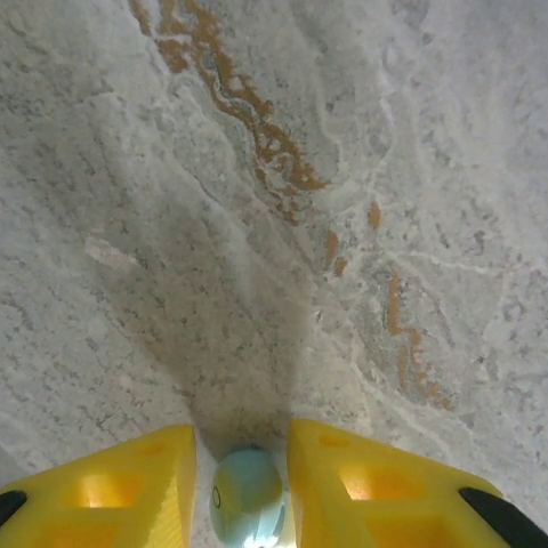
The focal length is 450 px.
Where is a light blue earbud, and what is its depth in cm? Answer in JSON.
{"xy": [246, 497], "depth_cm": 9.0}
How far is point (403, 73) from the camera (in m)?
0.07
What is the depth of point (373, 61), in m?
0.07
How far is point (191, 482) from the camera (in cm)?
8.6
